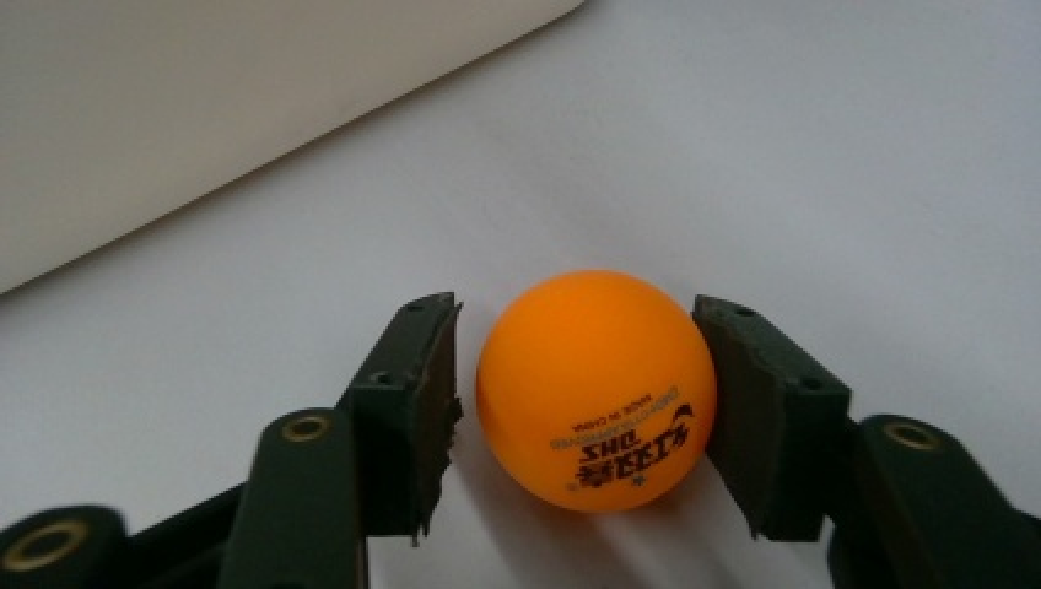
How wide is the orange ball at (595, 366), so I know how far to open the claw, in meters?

roughly 0.033 meters

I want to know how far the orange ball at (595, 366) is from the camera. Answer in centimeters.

roughly 6.4 centimeters

